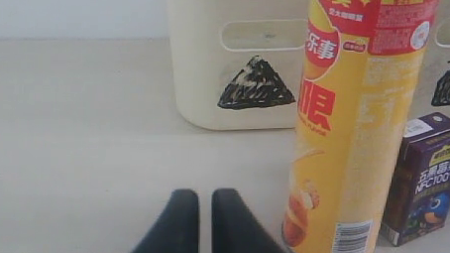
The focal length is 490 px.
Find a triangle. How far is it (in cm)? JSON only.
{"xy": [256, 87], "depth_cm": 45.2}
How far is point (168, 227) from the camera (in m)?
0.09
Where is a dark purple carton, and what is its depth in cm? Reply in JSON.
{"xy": [432, 153], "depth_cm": 31.0}
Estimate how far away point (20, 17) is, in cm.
66.6
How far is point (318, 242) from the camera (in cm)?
32.6
